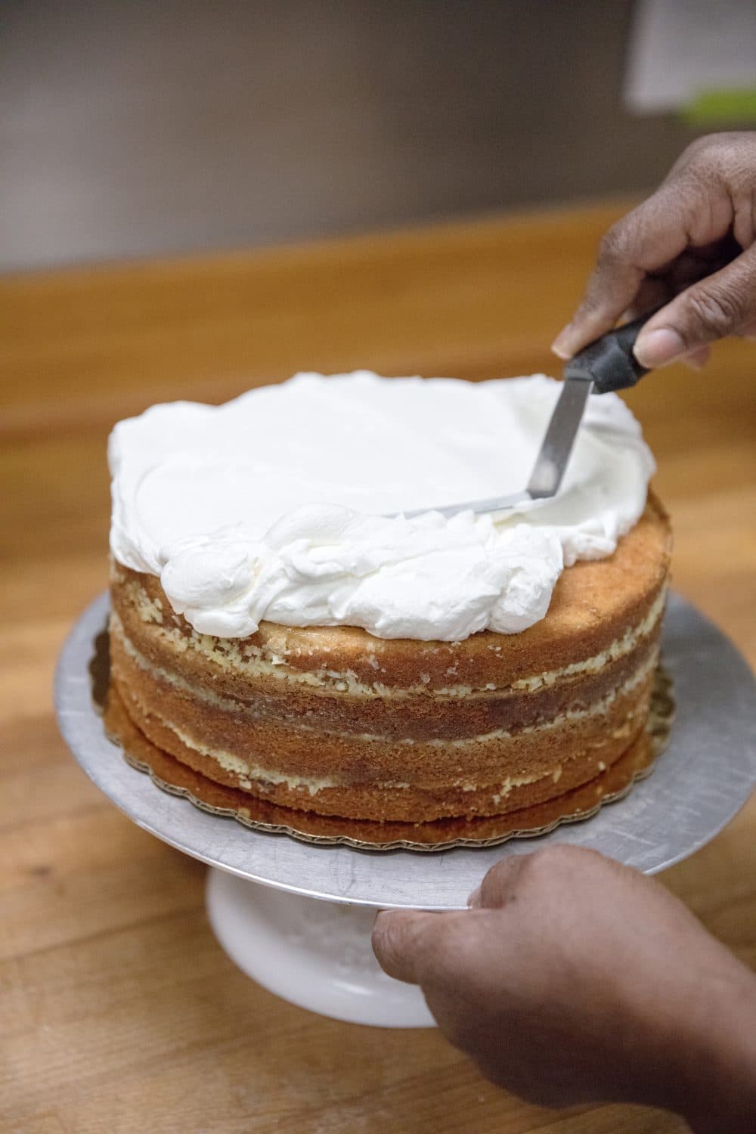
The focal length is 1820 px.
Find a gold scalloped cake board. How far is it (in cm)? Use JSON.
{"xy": [379, 831], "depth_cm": 70.0}
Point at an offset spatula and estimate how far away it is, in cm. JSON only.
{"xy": [567, 417], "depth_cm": 73.7}
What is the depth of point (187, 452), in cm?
74.9
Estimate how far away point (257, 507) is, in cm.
71.2
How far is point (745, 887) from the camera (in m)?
0.817
